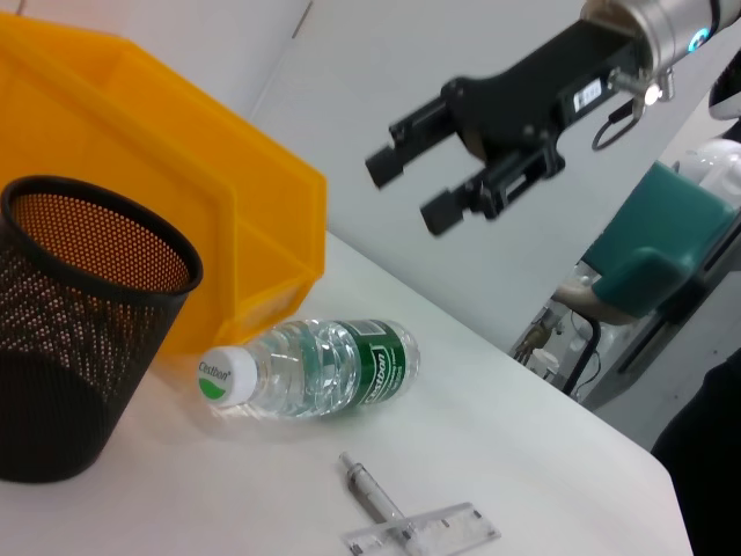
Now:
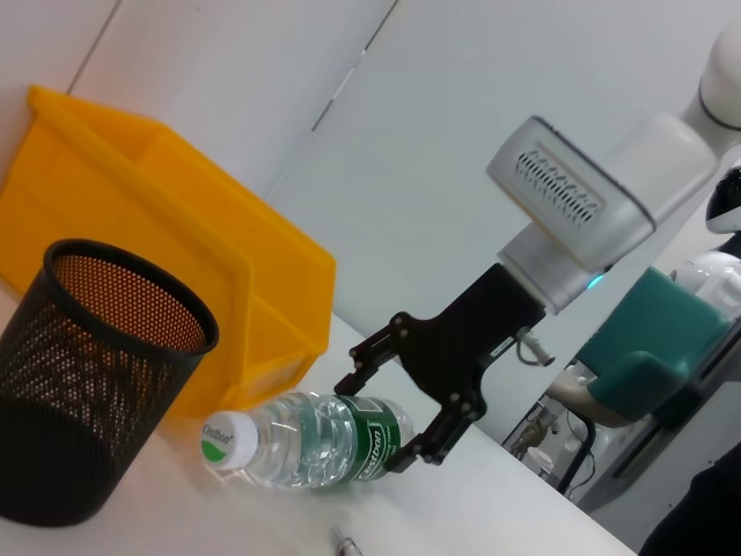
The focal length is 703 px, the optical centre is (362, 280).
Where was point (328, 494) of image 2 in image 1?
[334, 419]
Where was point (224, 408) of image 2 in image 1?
[219, 343]
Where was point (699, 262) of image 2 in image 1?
[703, 151]
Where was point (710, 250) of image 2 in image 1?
[713, 138]
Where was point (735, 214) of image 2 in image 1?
[738, 99]
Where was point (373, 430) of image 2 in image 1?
[377, 353]
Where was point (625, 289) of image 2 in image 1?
[631, 186]
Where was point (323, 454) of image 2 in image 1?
[327, 382]
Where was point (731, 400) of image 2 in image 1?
[735, 289]
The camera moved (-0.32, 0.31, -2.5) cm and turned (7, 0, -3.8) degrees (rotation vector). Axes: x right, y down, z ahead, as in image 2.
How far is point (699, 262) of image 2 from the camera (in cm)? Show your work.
Match in image 1: (703, 151)
Lens distortion: small
Corrected for the turn = (703, 151) rotated by (-7, 0, 3.8) degrees = (704, 261)
Shift in x = 704 - 699 = 5 px, too small to triangulate
Depth ≈ 195.8 cm
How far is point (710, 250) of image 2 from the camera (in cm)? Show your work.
Match in image 1: (713, 138)
Lens distortion: small
Corrected for the turn = (713, 138) rotated by (-7, 0, 3.8) degrees = (713, 249)
Shift in x = 713 - 710 = 3 px, too small to triangulate
Depth ≈ 205.7 cm
